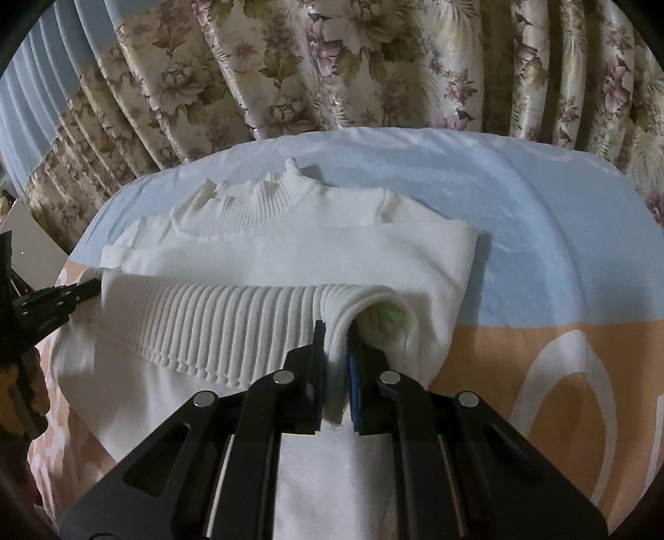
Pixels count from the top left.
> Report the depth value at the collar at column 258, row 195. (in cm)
23.8 cm
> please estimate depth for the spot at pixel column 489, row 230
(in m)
0.162 m
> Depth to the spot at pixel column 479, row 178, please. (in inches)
7.6 in
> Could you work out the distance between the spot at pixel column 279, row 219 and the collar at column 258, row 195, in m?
0.048 m
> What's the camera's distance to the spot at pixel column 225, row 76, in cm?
40.5 cm
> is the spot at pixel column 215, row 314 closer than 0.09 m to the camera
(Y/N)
N
